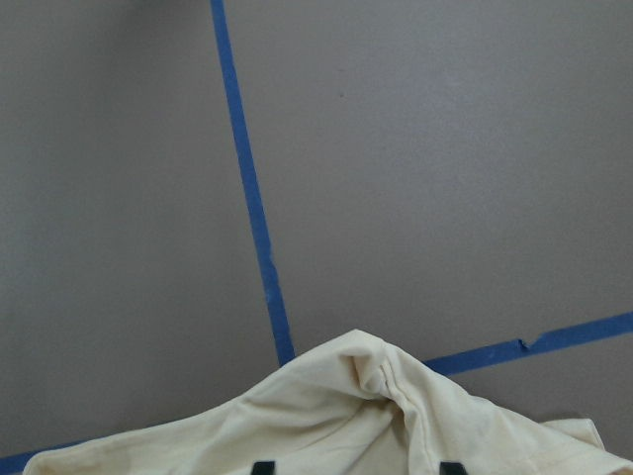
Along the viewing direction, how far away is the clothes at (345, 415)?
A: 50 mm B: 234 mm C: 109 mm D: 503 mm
B
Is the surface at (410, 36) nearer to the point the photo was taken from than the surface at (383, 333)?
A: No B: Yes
A
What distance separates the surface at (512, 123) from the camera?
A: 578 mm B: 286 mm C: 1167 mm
B
